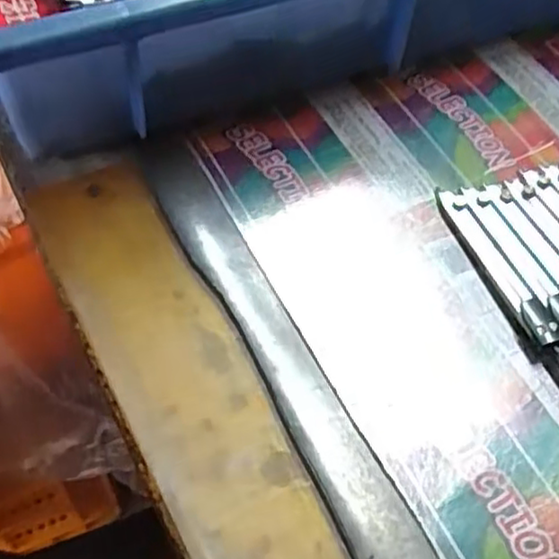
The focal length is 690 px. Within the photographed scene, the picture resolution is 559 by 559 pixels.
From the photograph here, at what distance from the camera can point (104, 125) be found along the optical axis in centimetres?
33.7

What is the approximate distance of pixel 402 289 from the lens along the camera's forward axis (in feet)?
1.01

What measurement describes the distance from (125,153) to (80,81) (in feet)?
0.16

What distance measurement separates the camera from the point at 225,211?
32.8cm

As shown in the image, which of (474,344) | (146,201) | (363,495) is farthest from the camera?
(146,201)

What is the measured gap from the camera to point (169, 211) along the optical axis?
0.32m

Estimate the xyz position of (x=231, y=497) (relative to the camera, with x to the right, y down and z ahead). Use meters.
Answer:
(-0.017, 0.080, 0.248)

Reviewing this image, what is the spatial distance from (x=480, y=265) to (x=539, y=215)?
4.4 cm

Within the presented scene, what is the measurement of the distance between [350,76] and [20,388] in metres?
0.38

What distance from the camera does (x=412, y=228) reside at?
33.1 centimetres

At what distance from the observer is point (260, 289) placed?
0.30 metres

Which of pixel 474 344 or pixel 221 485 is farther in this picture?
pixel 474 344

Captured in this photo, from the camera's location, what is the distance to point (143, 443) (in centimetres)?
25.9

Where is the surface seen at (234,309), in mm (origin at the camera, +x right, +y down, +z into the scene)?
(-19, 13, 292)

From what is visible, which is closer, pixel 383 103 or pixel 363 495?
pixel 363 495

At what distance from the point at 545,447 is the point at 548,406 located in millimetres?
19

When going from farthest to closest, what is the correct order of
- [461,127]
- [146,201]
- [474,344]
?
[461,127] > [146,201] > [474,344]

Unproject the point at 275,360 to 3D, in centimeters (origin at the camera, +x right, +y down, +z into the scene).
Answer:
(-0.1, 3.3, 27.8)

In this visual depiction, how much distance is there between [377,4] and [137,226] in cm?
16.2

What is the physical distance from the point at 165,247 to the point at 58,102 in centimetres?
8.0

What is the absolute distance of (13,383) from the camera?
568 millimetres

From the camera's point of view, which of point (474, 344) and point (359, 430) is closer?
point (359, 430)

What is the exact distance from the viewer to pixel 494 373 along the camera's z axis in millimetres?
288
